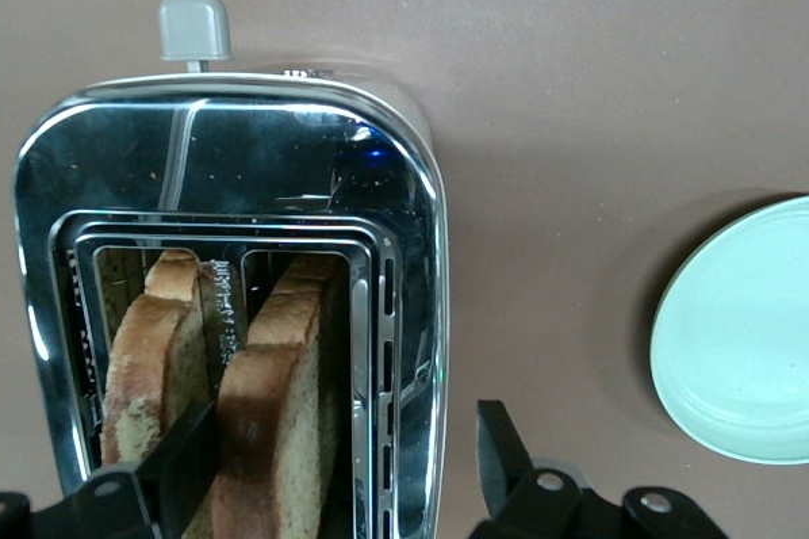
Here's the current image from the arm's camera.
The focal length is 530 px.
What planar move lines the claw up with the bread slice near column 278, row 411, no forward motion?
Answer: 19 mm left, 9 mm up
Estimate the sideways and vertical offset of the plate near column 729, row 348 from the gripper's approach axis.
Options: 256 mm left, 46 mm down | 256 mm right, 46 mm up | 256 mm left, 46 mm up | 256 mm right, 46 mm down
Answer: 256 mm right, 46 mm down
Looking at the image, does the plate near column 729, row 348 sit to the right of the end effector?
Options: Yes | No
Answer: Yes
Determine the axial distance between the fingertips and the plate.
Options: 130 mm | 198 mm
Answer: 198 mm
